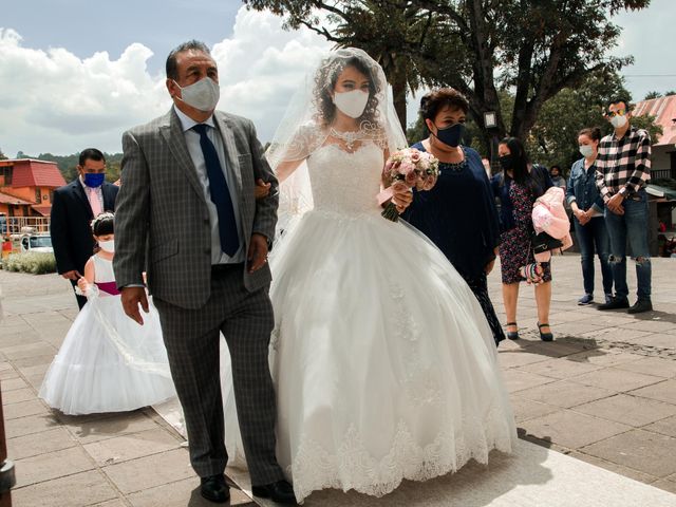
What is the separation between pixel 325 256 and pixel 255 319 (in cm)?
52

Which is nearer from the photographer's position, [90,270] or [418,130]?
[90,270]

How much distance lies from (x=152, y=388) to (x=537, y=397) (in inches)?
108

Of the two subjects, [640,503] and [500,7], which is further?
[500,7]

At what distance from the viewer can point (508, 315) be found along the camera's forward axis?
250 inches

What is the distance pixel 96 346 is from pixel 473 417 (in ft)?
9.93

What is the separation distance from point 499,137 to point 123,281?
16.4 meters

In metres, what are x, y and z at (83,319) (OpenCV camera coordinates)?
(-1.92, 0.50, 4.98)

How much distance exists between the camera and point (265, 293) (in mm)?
3180

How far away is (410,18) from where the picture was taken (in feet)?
70.8

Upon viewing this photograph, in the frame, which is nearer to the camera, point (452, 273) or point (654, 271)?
point (452, 273)

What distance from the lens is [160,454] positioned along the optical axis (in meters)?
3.87

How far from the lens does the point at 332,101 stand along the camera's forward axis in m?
3.75

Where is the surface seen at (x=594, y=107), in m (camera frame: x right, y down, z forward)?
(12.91, -7.37, 33.25)

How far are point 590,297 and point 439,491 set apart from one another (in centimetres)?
557

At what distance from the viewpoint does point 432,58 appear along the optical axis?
762 inches

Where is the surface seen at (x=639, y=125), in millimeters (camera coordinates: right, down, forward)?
(15410, -6558, 33719)

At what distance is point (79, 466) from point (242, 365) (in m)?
1.43

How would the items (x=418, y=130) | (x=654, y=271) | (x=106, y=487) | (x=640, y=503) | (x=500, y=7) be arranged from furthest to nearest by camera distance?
(x=418, y=130), (x=500, y=7), (x=654, y=271), (x=106, y=487), (x=640, y=503)

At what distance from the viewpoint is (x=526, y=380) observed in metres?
4.88

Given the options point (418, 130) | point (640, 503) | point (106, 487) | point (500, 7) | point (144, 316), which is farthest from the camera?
point (418, 130)

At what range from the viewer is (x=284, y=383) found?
310 cm

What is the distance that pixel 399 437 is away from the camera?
290 cm
